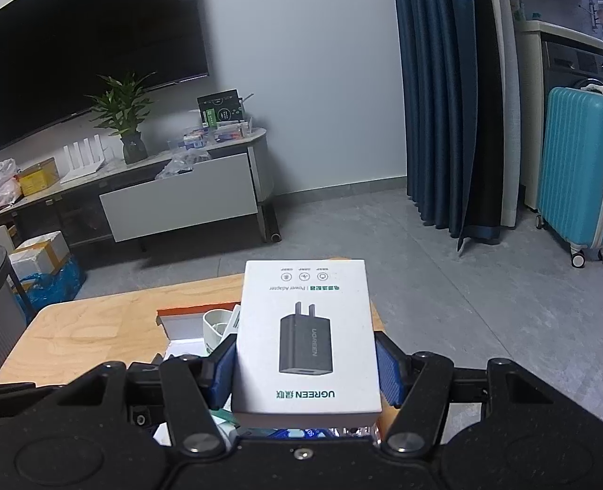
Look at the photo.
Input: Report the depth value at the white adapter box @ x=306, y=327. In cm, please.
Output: approximately 12.9 cm
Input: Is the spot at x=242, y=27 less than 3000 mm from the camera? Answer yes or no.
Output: yes
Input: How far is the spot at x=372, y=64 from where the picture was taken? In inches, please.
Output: approximately 57.1 in
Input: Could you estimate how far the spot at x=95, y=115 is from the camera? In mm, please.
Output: approximately 1377 mm
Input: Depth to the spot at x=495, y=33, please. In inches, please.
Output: approximately 34.2 in
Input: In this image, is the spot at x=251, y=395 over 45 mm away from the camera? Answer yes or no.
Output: yes
